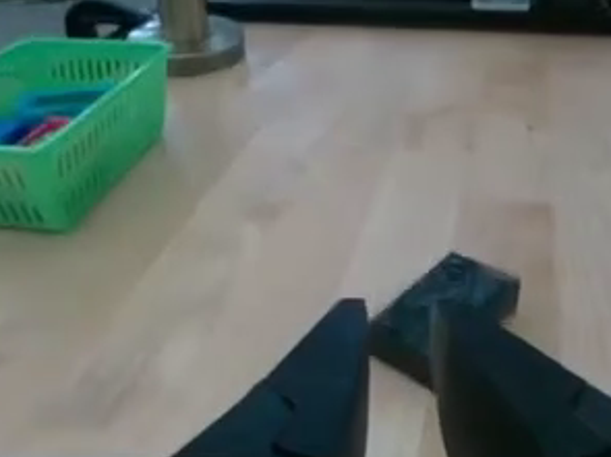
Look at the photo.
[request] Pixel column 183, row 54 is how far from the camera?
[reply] 0.521 meters or so.
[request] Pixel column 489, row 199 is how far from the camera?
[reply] 0.353 meters or so.
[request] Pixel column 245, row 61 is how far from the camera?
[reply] 0.546 meters or so.
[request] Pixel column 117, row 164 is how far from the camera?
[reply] 0.388 meters or so.
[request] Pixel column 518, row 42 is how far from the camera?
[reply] 0.545 meters or so.
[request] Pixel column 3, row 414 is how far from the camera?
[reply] 0.253 meters or so.
